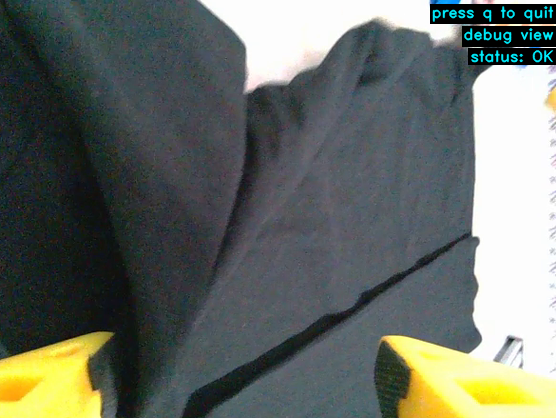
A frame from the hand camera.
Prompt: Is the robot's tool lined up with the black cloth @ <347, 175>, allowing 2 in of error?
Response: No

